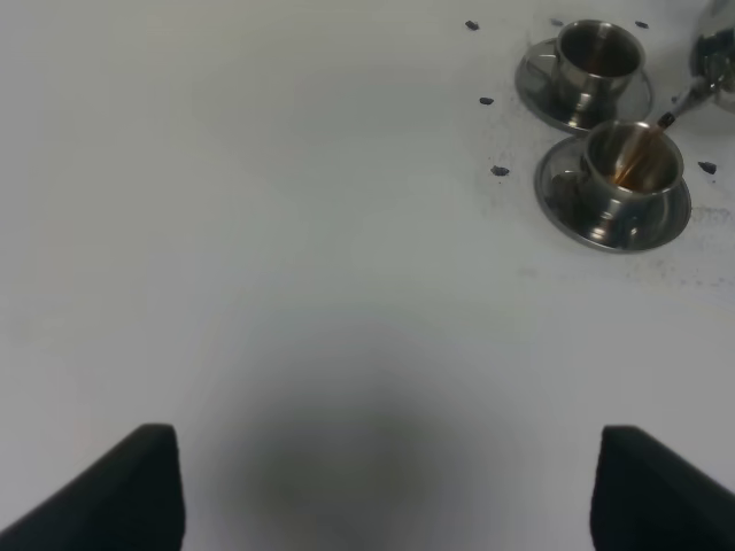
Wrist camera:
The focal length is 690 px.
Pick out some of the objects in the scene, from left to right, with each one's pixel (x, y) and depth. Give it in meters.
1. metal saucer: [533, 75]; 0.476 m
2. metal saucer: [559, 175]; 0.423 m
3. metal cup: [596, 61]; 0.470 m
4. metal cup: [628, 168]; 0.417 m

